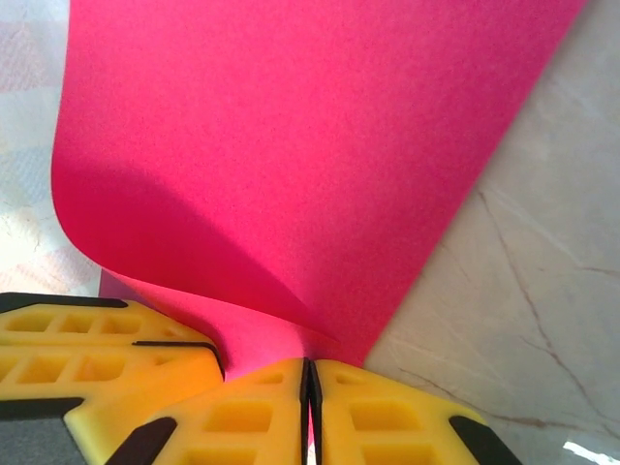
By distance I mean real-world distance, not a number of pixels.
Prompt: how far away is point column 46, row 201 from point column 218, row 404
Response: about 12.7 cm

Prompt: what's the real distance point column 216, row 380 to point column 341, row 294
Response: about 5.4 cm

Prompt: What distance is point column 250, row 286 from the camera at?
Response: about 9.3 cm

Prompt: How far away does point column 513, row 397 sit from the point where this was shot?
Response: about 6.5 cm

